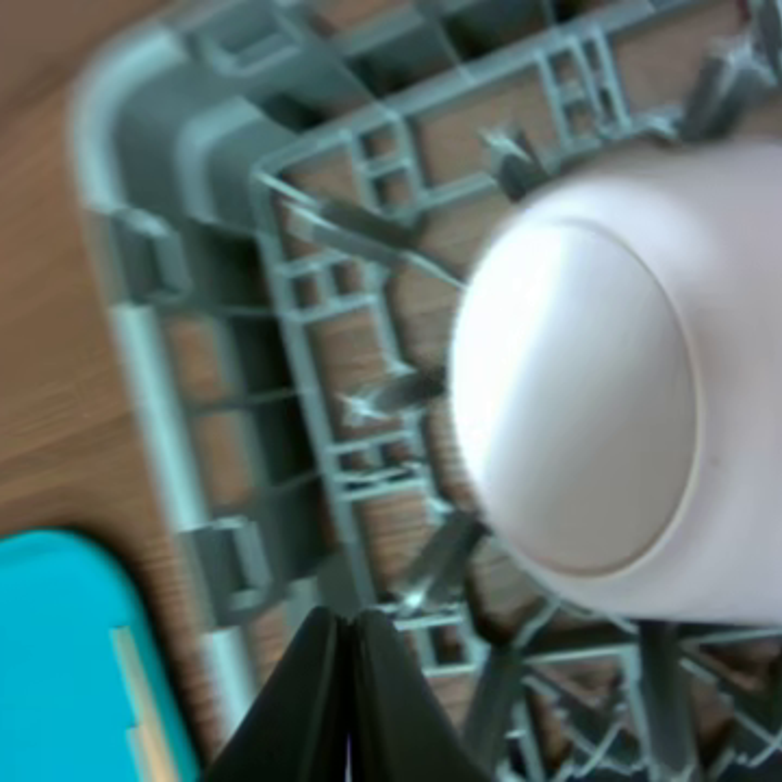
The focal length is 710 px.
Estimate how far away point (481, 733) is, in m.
0.214
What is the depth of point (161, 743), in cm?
32.3
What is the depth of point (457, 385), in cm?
18.7
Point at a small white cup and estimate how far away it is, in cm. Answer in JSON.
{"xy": [711, 355], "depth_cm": 13.3}
